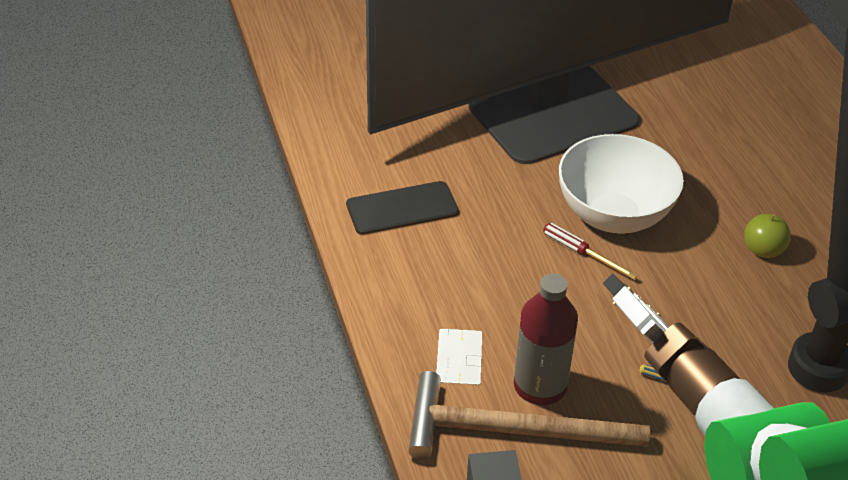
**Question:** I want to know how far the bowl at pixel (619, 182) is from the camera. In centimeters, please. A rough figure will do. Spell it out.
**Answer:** one hundred seventy-eight centimetres

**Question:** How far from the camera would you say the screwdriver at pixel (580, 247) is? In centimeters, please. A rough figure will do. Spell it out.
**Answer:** one hundred sixty-eight centimetres

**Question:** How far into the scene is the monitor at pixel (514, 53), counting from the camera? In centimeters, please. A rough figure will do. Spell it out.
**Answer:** one hundred seventy-eight centimetres

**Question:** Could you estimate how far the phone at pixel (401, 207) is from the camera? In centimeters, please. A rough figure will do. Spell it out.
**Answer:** one hundred seventy-four centimetres

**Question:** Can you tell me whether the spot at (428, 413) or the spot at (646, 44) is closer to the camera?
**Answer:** the spot at (428, 413)

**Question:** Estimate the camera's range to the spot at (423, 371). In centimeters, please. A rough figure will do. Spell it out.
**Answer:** one hundred fifty-five centimetres

